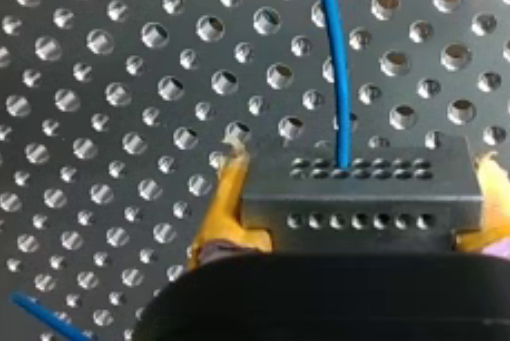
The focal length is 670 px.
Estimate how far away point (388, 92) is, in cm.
22.8
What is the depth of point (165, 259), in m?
0.270
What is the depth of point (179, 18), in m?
0.226
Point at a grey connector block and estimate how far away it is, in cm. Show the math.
Position in the image: (395, 203)
Opposite edges: (243, 195), (479, 195)
Apparent size = 479 - 243 = 236 px
Actual size ~ 4.0 cm
Depth = focal length * actual size / apparent size = 670 * 4.0 / 236 = 11.4 cm
